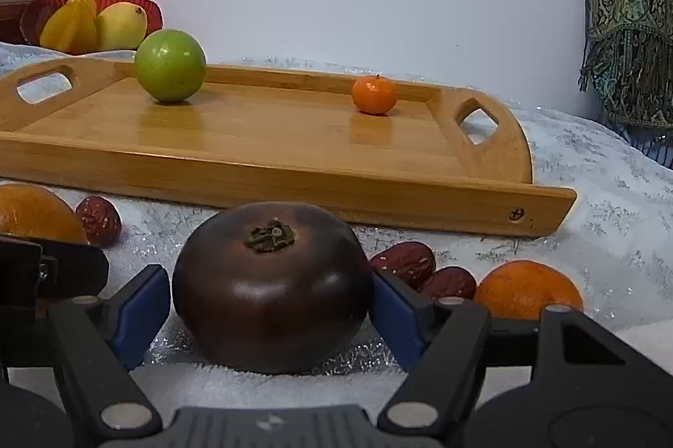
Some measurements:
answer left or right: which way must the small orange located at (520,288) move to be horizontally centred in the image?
left
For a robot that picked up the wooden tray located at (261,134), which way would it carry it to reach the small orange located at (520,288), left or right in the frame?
right
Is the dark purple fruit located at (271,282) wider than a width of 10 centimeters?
no
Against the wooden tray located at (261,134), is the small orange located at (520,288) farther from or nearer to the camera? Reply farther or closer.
closer
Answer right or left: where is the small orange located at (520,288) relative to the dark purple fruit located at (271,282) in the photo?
right
